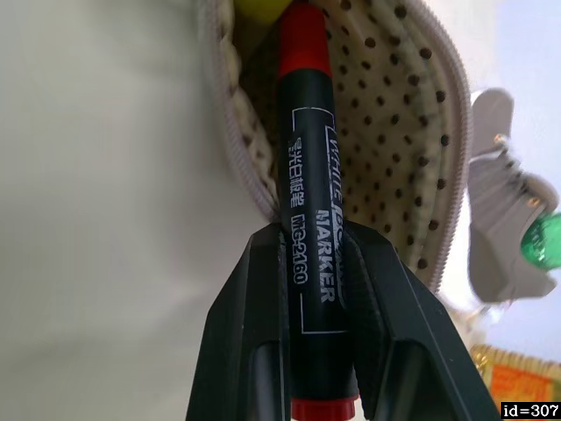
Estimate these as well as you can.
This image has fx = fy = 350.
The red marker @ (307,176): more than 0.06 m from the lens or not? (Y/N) Y
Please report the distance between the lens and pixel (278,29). 0.126 m
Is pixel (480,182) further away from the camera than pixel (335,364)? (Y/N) Y
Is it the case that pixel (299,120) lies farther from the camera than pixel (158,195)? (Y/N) N
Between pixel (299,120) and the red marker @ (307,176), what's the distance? 0.018 m
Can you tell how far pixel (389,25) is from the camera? 0.109 m
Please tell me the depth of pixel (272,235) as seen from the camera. 0.090 m
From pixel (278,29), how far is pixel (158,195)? 0.084 m
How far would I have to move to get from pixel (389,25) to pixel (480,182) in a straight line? 0.311 m
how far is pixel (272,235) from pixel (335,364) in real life 0.034 m
